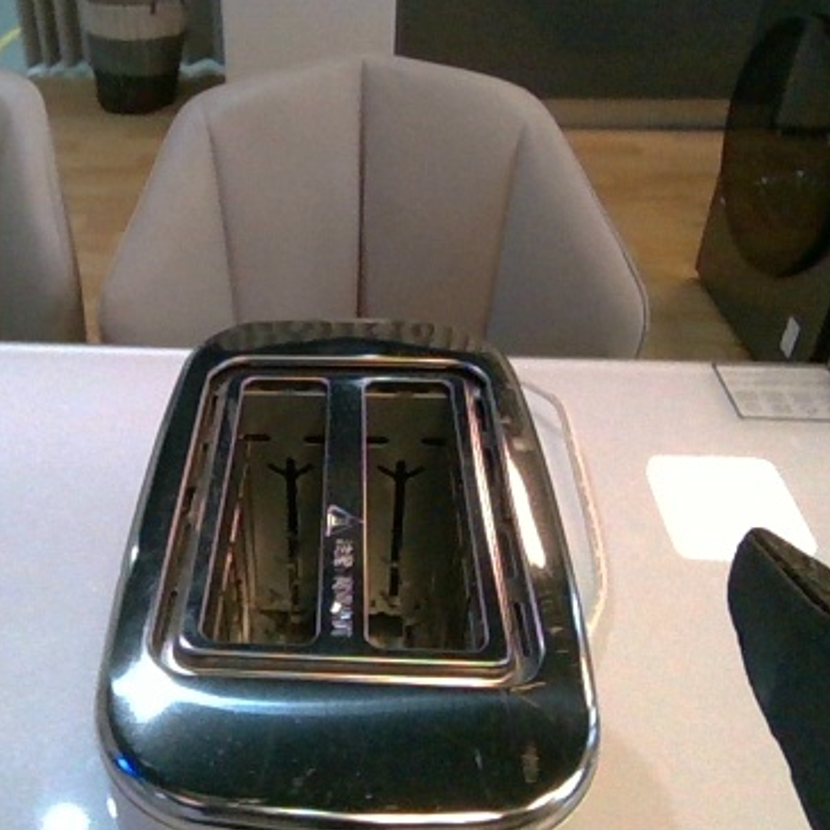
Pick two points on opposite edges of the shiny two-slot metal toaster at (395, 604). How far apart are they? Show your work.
Real span ≈ 15.0 cm
Opposite edges: (117, 604), (581, 604)
Apparent span = 581 - 117 = 464 px
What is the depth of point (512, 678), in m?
0.269
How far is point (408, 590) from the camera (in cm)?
46.0
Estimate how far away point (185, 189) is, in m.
0.854
